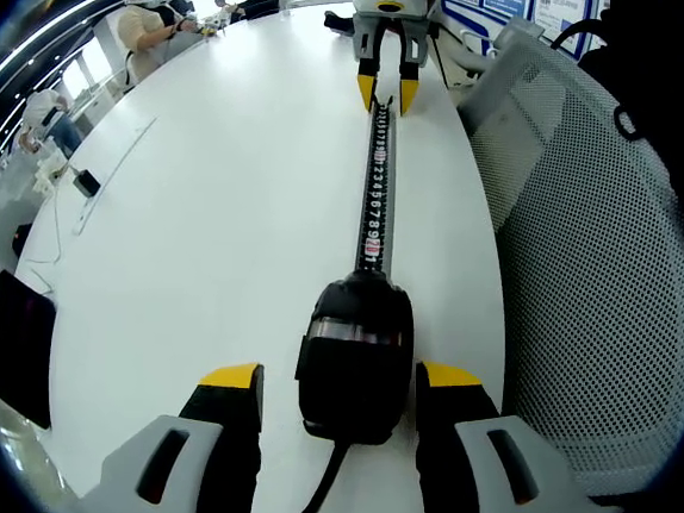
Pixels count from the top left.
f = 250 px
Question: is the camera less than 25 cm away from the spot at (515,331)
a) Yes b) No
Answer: a)

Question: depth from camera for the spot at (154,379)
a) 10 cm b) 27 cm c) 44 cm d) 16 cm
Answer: d)

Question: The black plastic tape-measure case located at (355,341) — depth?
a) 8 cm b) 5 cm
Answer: a)

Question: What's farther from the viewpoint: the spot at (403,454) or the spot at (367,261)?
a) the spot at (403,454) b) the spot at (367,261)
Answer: b)

